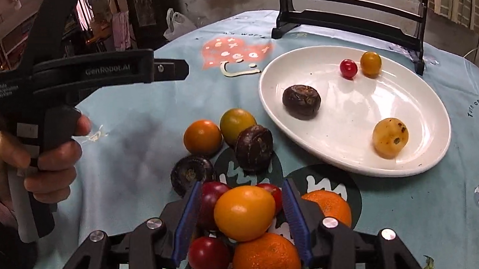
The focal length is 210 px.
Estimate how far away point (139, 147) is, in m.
0.235
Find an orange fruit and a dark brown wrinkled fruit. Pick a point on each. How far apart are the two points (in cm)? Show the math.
Orange fruit: pixel (266, 264), depth ≈ 10.2 cm
Dark brown wrinkled fruit: pixel (253, 150), depth ≈ 17.3 cm
Gap across the image ≈ 6.3 cm
Depth gap = 17.3 - 10.2 = 7.1 cm
Total distance = sqrt(gap across the image^2 + depth gap^2) = sqrt(6.3^2 + 7.1^2) = 9.5 cm
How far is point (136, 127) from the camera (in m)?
0.265
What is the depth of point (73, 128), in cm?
12.2
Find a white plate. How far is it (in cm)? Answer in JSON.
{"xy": [337, 136], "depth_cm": 19.7}
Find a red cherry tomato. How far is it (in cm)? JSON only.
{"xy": [209, 255], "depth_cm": 11.7}
